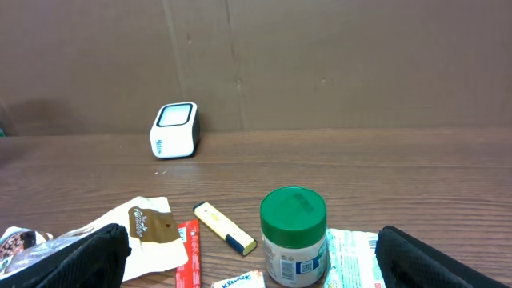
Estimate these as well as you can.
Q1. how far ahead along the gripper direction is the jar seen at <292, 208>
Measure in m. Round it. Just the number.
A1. 0.13

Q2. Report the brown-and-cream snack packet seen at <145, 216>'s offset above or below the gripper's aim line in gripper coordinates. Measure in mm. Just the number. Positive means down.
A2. 165

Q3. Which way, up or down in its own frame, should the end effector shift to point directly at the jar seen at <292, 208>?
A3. down

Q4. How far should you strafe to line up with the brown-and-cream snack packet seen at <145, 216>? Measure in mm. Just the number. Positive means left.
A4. 149

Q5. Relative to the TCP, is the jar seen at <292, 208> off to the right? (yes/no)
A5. Yes

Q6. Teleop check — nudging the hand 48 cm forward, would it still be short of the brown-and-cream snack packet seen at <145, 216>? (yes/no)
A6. No

